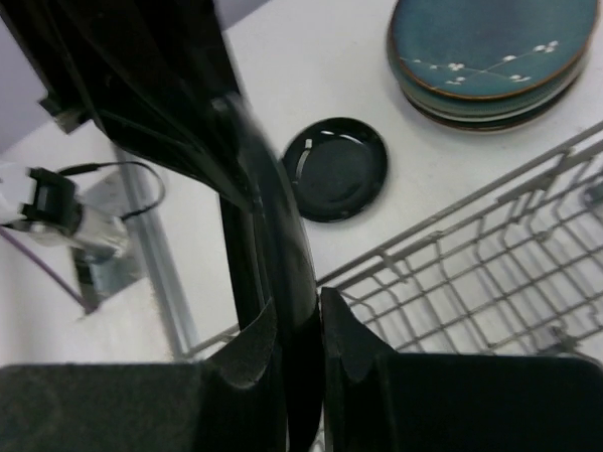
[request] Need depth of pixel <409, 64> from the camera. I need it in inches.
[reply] 17.7 inches
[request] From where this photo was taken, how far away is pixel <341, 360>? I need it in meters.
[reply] 0.077 meters
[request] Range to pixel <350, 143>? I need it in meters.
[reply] 0.524 meters
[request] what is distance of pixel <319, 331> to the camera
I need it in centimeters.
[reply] 11.7 centimeters
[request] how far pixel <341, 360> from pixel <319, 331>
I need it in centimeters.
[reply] 4.0 centimeters
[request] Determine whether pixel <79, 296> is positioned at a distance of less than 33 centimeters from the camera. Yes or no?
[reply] no
